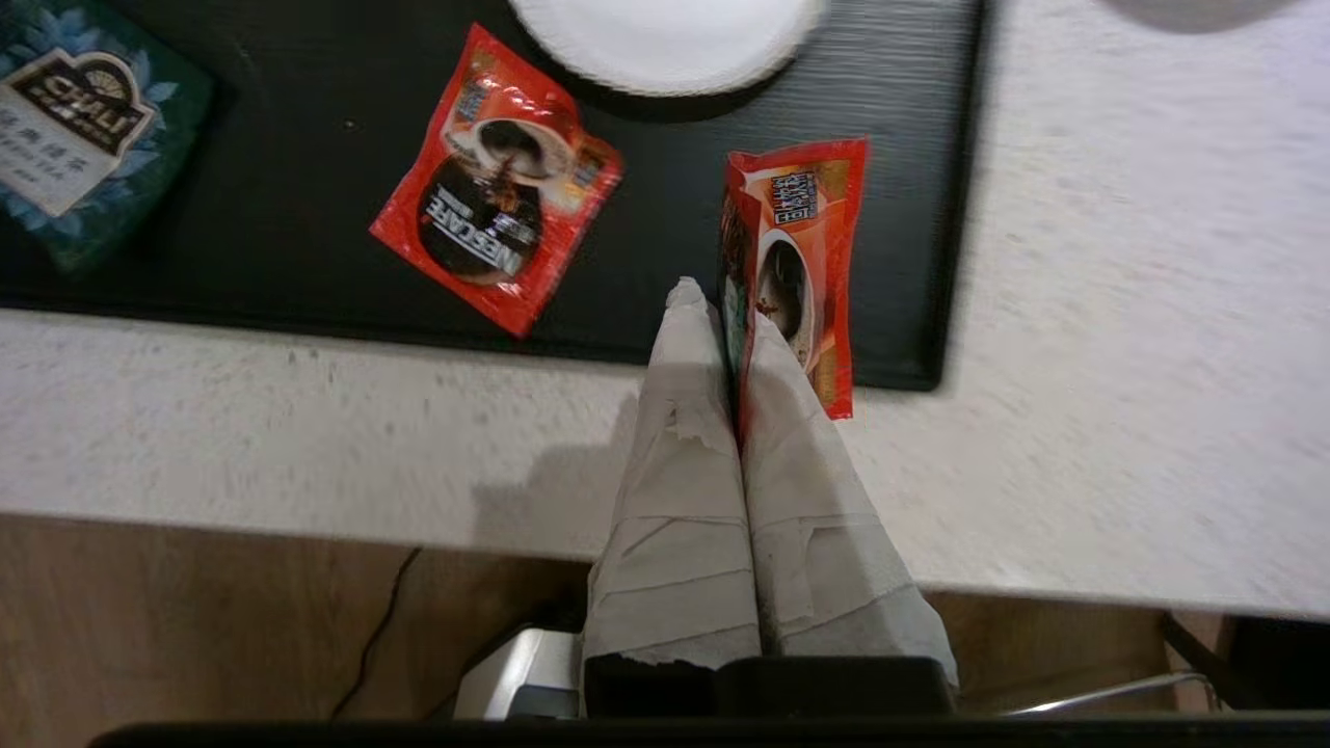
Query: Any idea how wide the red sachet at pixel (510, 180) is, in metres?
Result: 0.060 m
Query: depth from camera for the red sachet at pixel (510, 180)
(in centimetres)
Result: 21.4 cm
